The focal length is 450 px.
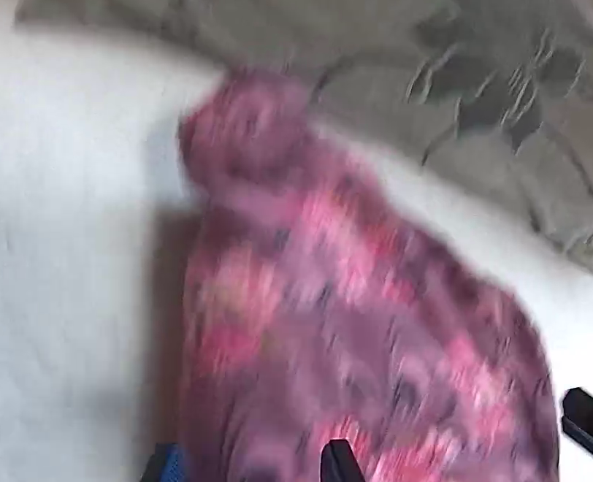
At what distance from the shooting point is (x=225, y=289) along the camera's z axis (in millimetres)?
160

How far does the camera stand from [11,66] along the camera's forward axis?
0.233m

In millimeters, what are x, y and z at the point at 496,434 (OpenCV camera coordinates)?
(102, 90, 193)

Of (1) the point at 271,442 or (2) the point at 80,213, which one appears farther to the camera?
(2) the point at 80,213

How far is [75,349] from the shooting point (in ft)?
0.526

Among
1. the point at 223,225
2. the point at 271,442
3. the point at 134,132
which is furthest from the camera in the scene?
the point at 134,132

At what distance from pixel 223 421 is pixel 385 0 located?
12.11 inches

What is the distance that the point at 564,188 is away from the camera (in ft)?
1.337

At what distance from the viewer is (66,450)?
0.136 metres

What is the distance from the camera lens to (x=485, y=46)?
0.328 metres

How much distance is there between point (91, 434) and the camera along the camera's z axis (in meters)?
0.144

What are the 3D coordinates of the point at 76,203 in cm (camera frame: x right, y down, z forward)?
(-10.5, -2.2, 19.9)

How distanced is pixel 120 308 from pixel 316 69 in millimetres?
229

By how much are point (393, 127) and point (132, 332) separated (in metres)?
0.266

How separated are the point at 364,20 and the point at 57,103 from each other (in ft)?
0.713

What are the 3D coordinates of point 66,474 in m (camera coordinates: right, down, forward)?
(-0.084, 0.081, 0.130)

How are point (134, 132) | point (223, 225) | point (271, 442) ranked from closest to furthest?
point (271, 442), point (223, 225), point (134, 132)

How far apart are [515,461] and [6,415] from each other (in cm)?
23.5

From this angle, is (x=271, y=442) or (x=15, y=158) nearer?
(x=271, y=442)

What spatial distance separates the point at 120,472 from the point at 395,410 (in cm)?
11.1

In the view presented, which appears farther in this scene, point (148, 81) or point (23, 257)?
point (148, 81)

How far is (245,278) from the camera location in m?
0.163

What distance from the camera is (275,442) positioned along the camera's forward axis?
13.1cm
